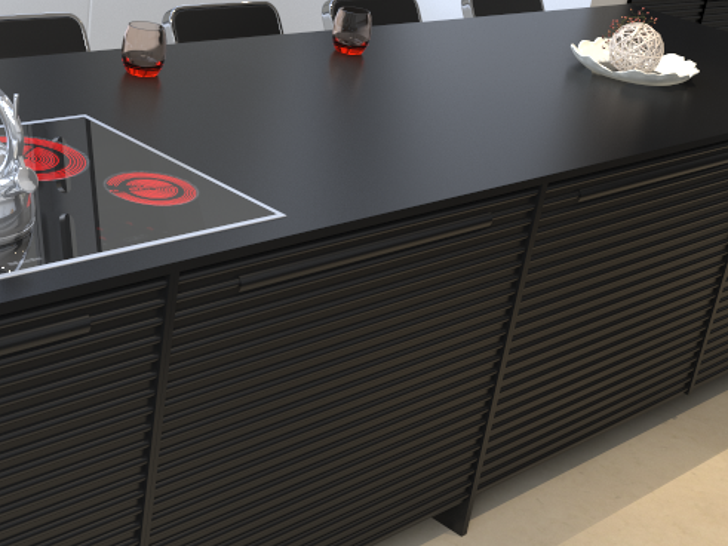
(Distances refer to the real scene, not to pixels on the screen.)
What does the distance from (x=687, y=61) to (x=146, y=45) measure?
1.58 meters

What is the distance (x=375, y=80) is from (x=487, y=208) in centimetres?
68

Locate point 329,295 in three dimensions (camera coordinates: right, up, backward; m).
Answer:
(-0.06, -0.04, -2.26)

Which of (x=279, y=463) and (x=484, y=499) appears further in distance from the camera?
(x=484, y=499)

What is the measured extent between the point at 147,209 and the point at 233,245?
0.57 feet

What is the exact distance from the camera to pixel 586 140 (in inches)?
114

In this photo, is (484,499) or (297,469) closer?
(297,469)

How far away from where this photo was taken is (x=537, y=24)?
3.99 m

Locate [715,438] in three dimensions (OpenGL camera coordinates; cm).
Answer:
(94, -44, -358)

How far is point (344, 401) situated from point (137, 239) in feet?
1.96

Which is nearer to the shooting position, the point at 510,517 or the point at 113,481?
the point at 113,481

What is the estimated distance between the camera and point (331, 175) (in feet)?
7.89

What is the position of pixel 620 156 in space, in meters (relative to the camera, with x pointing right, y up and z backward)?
(0.54, 0.25, -2.82)

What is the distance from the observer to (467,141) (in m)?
2.74

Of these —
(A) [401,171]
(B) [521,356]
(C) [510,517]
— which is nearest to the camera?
(A) [401,171]

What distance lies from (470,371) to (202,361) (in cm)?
80

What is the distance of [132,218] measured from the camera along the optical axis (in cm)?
206

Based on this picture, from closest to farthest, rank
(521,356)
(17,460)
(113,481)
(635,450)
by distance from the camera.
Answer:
(17,460) < (113,481) < (521,356) < (635,450)

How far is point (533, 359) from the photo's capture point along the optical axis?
2.89 m

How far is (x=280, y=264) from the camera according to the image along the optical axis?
213cm

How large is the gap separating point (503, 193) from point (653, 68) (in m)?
1.19

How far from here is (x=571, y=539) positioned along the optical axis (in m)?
3.01

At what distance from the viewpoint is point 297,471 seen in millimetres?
2386
